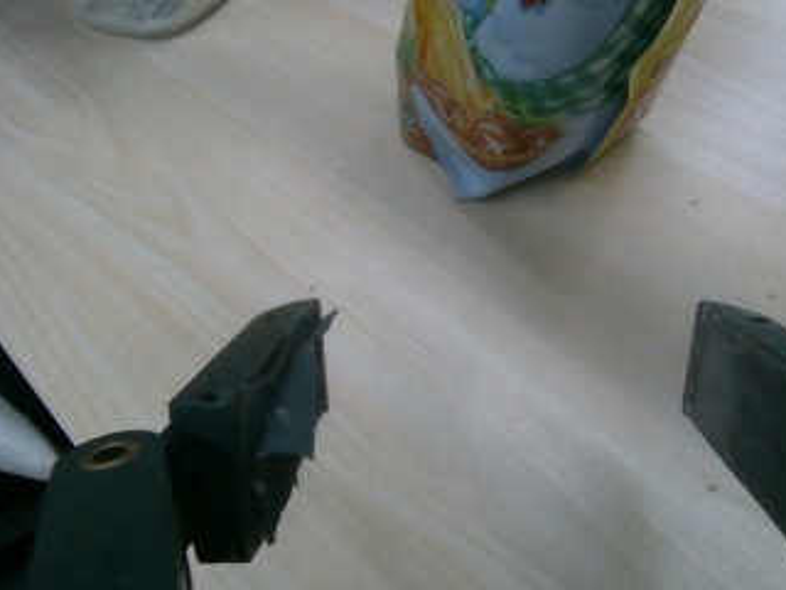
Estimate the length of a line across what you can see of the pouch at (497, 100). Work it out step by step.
Actual size ≈ 8.0 cm
Edge pixels: (399, 100), (649, 100)
Size in the image = 649 - 399 = 250 px
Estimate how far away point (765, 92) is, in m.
0.206
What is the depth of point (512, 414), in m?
0.139
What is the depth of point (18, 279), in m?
0.175
